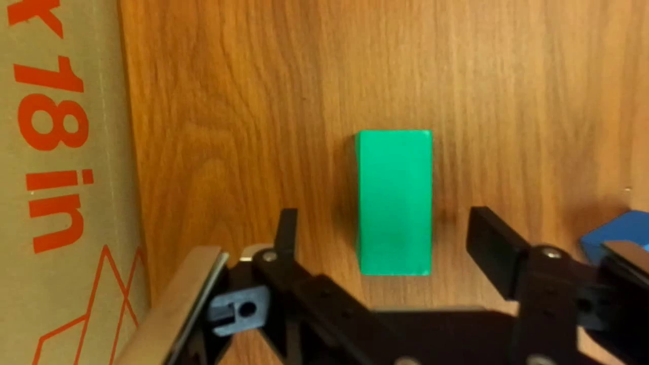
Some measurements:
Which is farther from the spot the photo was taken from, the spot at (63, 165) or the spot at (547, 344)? spot at (63, 165)
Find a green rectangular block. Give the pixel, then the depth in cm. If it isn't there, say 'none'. (396, 202), 16.1 cm
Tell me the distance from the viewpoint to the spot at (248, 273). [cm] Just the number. 11.7
